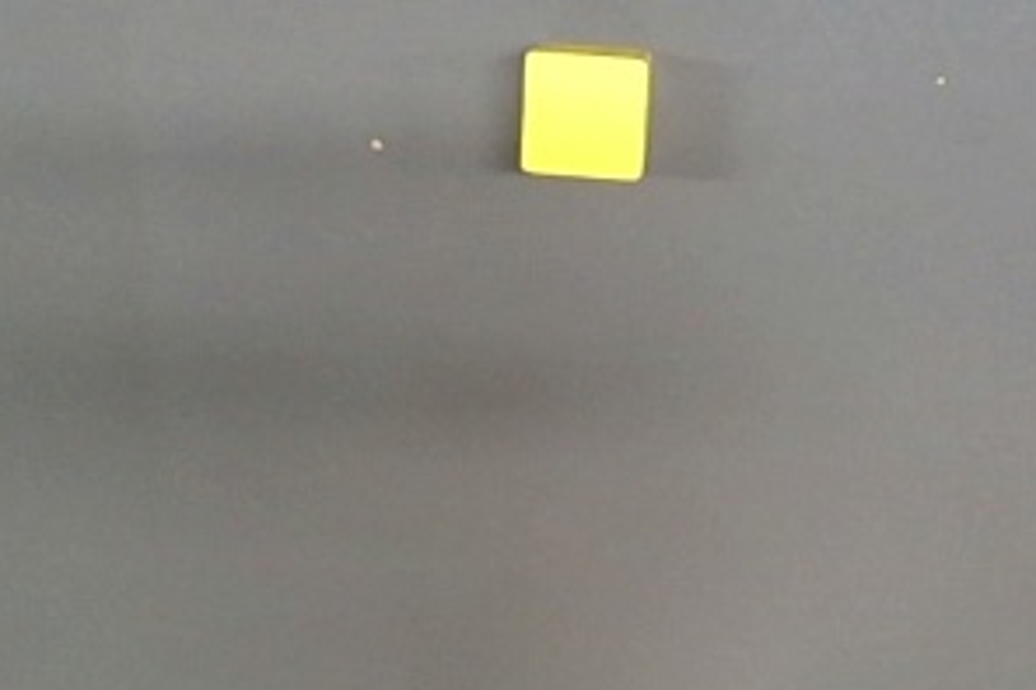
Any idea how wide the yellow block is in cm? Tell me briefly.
I'd put it at 5.1 cm.
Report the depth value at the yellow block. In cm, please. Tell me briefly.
The camera is 54.0 cm from the yellow block.
